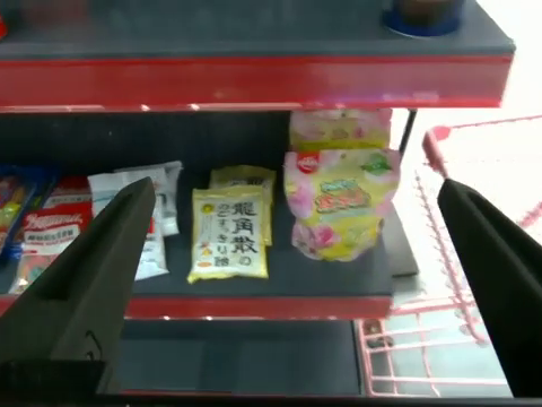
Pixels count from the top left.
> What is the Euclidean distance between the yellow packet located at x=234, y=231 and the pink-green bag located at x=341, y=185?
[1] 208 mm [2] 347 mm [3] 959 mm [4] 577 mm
1
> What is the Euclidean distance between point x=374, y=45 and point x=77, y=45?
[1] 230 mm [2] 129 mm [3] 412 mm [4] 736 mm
1
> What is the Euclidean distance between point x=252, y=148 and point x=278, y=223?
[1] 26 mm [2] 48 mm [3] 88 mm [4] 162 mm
4
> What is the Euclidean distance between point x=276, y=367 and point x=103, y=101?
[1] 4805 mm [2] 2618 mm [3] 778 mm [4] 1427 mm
3
